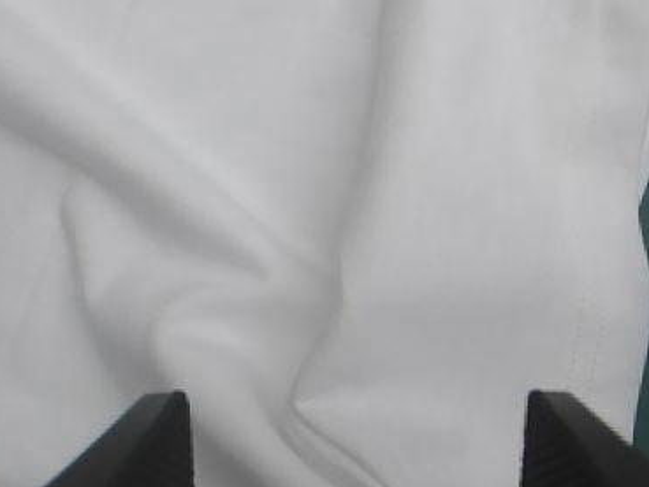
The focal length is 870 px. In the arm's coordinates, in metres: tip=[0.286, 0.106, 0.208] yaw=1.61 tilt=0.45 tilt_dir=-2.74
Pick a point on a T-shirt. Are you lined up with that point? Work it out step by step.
T-shirt: pixel (310, 162)
Going straight down, the gripper lands at: (418, 362)
Error right in the picture ≈ -0.034 m
Error up in the picture ≈ 0.058 m
Picture right, in the arm's axes = (cos(yaw), sin(yaw)) = (cos(1.61), sin(1.61)) = (-0.039, 0.999)
Picture up, in the arm's axes = (-sin(yaw), cos(yaw)) = (-0.999, -0.039)
Move = error right · picture right + error up · picture up = -0.034 · (-0.039, 0.999) + 0.058 · (-0.999, -0.039) = (-0.057, -0.036) m
New position = tip + move = (0.286, 0.106) + (-0.057, -0.036) = (0.229, 0.070) m
Length of the move = √((-0.057)² + (-0.036)²) = 0.067 m
Lined up (within 0.02 m)? 0.067 ≥ 0.02, so no
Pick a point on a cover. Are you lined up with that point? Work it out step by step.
Cover: pixel (519, 197)
Going straight down, the gripper lands at: (418, 362)
Error right in the picture ≈ 0.028 m
Error up in the picture ≈ 0.048 m
Picture right, in the arm's axes = (cos(yaw), sin(yaw)) = (cos(1.61), sin(1.61)) = (-0.039, 0.999)
Picture up, in the arm's axes = (-sin(yaw), cos(yaw)) = (-0.999, -0.039)
Move = error right · picture right + error up · picture up = 0.028 · (-0.039, 0.999) + 0.048 · (-0.999, -0.039) = (-0.049, 0.026) m
New position = tip + move = (0.286, 0.106) + (-0.049, 0.026) = (0.237, 0.132) m
Length of the move = √((-0.049)² + 0.026²) = 0.055 m
Lined up (within 0.02 m)? 0.055 ≥ 0.02, so no
